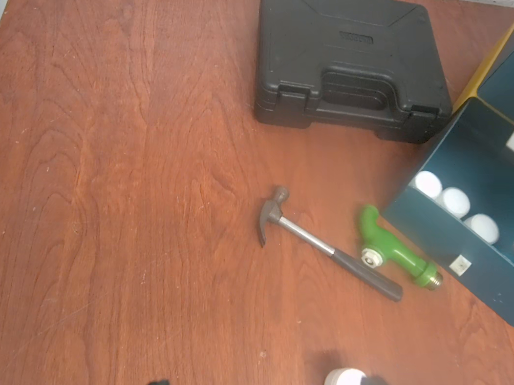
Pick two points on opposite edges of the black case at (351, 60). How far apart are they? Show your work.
Real size ≈ 22.2 cm
Opposite edges: (259, 48), (442, 72)
Size in the image = √((442 − 259)² + (72 − 48)²) = 185 px
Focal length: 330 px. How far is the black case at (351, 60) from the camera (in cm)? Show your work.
Distance from the camera = focal length × real size ÷ size in the image = 330 × 22.2 ÷ 185 = 39.6 cm
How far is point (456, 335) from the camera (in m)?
0.34
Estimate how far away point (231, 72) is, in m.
0.44
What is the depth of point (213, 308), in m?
0.32
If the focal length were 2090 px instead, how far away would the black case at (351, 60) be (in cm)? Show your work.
Distance from the camera = focal length × real size ÷ size in the image = 2090 × 22.2 ÷ 185 = 250.8 cm
